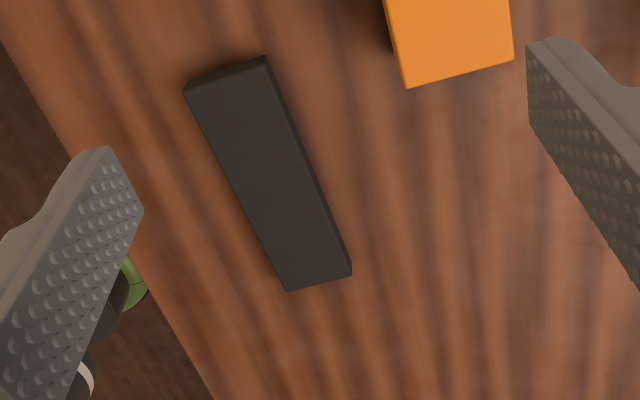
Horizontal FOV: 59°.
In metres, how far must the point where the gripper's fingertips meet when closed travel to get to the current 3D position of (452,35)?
0.178

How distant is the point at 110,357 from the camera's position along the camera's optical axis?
1724 millimetres

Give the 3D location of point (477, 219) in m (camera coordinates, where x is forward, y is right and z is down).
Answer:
(0.426, 0.118, 0.015)

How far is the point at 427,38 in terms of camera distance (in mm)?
296

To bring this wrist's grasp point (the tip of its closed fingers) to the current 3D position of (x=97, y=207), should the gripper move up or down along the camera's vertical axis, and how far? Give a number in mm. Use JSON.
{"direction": "down", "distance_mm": 18}

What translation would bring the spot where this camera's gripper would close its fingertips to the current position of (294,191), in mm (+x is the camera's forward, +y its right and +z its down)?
(244, -17, 11)

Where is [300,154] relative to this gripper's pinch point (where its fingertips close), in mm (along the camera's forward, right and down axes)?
(227, -12, -13)

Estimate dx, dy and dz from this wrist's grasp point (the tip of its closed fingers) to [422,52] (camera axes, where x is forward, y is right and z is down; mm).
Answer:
(155, 55, -61)

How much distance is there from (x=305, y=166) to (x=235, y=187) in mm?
51

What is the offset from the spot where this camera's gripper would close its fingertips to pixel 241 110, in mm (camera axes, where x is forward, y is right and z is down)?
(209, -48, -39)

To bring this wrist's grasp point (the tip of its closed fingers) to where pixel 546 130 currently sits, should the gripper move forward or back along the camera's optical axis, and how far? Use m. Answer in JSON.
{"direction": "back", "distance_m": 0.019}

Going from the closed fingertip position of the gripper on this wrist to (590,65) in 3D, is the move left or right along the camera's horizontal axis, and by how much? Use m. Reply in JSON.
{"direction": "right", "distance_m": 0.055}

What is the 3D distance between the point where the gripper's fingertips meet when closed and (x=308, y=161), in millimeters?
243

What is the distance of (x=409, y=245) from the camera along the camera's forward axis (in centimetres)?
44.0

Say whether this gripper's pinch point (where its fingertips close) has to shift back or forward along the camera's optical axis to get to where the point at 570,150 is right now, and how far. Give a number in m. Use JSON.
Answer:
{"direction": "back", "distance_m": 0.031}

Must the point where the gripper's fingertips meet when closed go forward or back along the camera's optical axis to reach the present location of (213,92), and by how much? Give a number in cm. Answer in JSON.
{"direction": "forward", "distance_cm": 20.2}

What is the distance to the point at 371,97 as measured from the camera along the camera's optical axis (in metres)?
0.369

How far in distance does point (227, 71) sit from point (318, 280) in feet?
0.574

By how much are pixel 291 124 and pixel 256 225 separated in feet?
0.269

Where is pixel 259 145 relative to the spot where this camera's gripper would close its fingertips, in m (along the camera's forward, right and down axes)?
(0.223, -0.039, -0.019)
